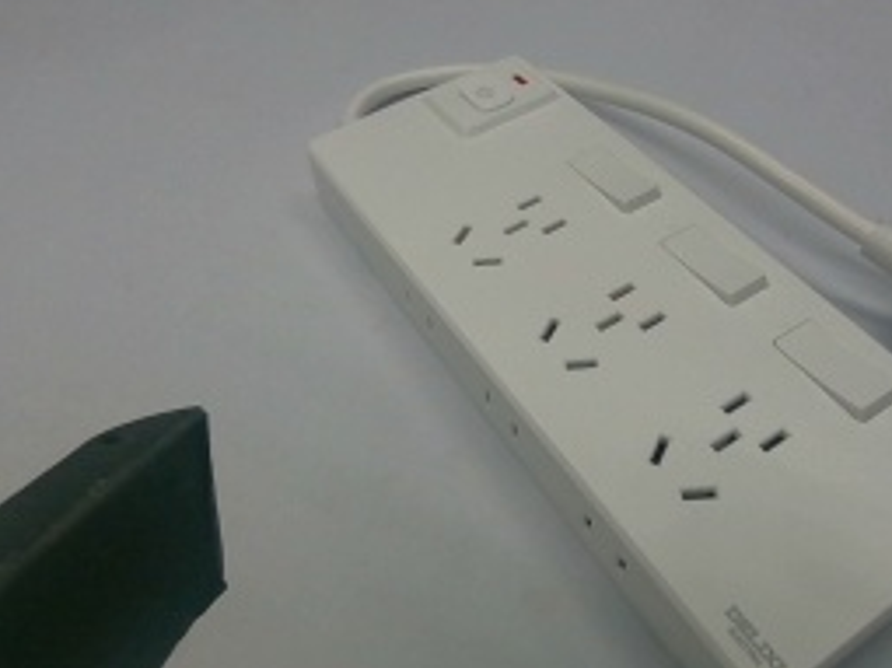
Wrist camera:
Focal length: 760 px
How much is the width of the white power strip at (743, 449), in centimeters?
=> About 8.8cm
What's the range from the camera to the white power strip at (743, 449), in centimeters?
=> About 17.4cm
